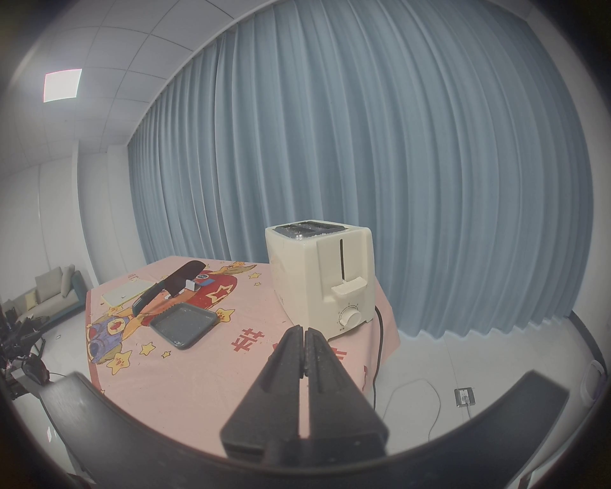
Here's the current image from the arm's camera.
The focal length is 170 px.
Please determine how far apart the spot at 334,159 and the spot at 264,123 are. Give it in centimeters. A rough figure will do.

55

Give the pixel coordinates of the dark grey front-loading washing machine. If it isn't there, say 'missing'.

missing

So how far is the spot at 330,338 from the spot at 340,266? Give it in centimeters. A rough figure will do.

12

